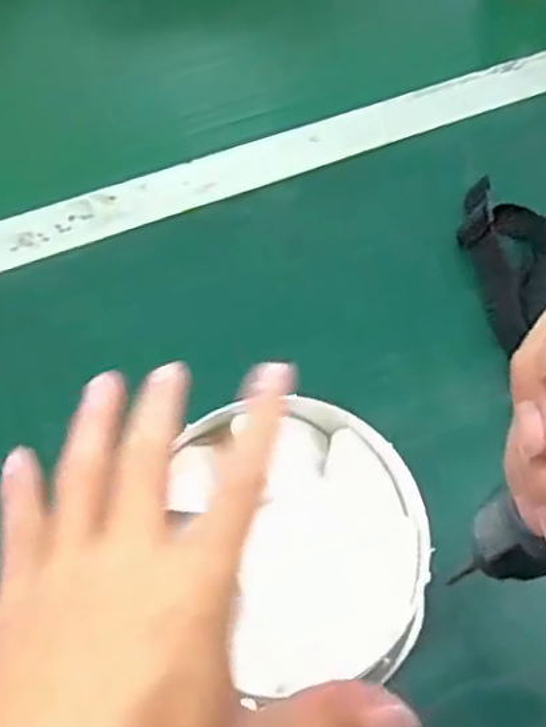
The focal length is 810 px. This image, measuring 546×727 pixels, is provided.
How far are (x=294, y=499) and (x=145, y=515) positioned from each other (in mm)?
97

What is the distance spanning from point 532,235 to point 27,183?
583 millimetres

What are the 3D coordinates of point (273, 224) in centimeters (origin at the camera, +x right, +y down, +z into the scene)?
(0.1, -9.4, 54.2)

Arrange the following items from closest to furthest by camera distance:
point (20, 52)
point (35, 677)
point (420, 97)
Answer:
point (35, 677)
point (420, 97)
point (20, 52)

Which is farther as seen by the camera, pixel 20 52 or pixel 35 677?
pixel 20 52

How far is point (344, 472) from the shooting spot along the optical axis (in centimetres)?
33.8

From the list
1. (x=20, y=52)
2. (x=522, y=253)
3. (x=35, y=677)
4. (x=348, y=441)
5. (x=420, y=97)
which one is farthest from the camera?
(x=20, y=52)

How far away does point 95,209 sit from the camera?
1.704 ft

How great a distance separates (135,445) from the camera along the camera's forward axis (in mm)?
272

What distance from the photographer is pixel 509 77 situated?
58.2 cm

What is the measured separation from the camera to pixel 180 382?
298 millimetres

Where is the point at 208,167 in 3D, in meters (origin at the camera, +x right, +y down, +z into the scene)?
(-0.043, -0.131, 0.536)

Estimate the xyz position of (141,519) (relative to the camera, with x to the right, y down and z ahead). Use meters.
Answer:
(-0.039, 0.047, 0.253)

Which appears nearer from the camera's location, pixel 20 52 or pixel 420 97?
pixel 420 97

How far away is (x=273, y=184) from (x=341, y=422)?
0.24m

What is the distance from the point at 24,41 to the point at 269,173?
1.356 ft

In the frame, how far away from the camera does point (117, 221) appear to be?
0.52 meters

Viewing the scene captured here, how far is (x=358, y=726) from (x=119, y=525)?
9.2 cm

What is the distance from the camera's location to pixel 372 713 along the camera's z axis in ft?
0.81

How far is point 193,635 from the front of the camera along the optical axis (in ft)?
0.75

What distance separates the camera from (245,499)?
256 mm

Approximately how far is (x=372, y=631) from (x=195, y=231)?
1.002ft

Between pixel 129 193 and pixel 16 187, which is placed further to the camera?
pixel 16 187
